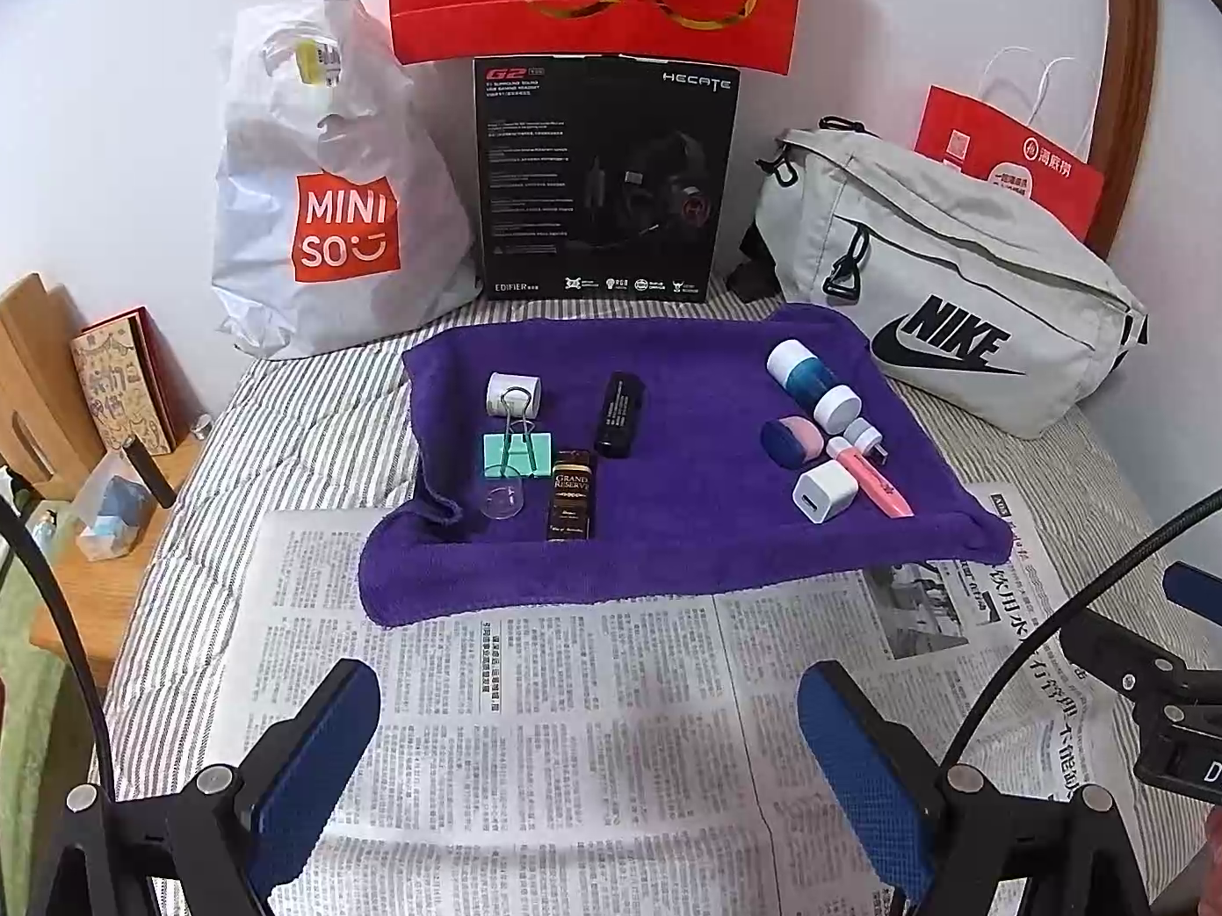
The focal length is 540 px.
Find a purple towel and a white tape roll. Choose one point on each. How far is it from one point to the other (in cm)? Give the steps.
Purple towel: at (697, 513), depth ≈ 31.2 cm
White tape roll: at (502, 398), depth ≈ 34.1 cm
Gap across the image ≈ 14.1 cm
Depth gap = 34.1 - 31.2 = 2.9 cm
Distance = sqrt(gap across the image^2 + depth gap^2) = sqrt(14.1^2 + 2.9^2) = 14.4 cm
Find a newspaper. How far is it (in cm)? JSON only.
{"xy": [589, 830], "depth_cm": 20.2}
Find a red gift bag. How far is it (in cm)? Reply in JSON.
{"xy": [965, 133], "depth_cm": 32.2}
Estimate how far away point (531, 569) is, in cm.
25.9
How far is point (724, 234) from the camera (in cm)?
51.3
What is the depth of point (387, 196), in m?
0.306
